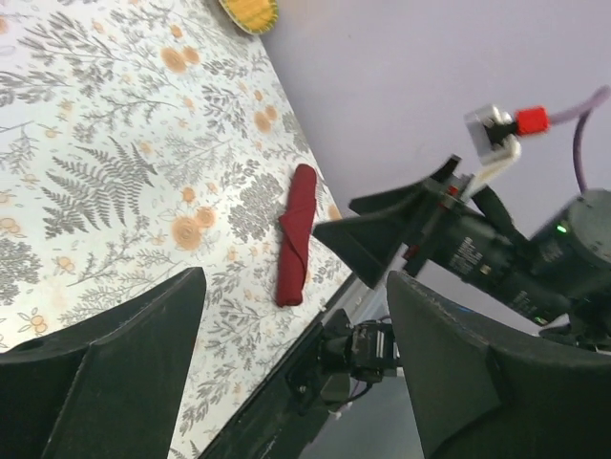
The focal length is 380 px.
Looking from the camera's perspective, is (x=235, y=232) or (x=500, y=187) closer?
(x=235, y=232)

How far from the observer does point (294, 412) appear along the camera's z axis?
56.6cm

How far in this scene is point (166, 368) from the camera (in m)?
0.110

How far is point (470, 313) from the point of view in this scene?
9.8cm

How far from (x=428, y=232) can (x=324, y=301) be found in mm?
419

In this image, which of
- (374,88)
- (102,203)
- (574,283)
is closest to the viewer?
(574,283)

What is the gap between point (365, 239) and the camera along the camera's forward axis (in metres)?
0.316

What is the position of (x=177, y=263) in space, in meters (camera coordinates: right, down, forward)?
(-0.154, 0.039, 0.477)

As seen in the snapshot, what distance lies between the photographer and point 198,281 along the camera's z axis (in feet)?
0.468

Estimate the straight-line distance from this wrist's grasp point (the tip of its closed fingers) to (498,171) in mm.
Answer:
210

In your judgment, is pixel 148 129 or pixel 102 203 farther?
pixel 148 129

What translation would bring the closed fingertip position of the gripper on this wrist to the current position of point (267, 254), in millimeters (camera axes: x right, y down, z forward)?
(-47, 17, 458)

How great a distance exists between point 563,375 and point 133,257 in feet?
1.467

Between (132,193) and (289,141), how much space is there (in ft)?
1.172

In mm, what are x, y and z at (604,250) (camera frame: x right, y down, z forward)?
(180, 10, 217)

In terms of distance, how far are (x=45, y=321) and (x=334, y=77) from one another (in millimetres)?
629

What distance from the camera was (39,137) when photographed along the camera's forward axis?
388 millimetres

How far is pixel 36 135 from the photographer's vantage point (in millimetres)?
387

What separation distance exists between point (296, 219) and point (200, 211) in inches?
7.12

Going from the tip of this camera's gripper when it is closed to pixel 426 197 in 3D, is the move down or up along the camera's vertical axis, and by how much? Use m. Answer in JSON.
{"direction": "up", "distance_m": 0.044}

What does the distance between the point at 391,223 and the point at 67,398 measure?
263mm

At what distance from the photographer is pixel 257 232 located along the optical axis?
23.70 inches

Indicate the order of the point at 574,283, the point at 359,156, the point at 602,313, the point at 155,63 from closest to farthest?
the point at 574,283 → the point at 602,313 → the point at 155,63 → the point at 359,156

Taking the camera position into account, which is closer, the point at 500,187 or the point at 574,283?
the point at 574,283

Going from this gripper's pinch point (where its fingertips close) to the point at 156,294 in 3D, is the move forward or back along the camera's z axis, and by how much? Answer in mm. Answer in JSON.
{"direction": "back", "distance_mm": 37}

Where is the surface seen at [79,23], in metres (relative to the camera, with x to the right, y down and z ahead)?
(-0.267, -0.256, 0.453)

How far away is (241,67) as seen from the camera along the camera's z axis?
0.669 m
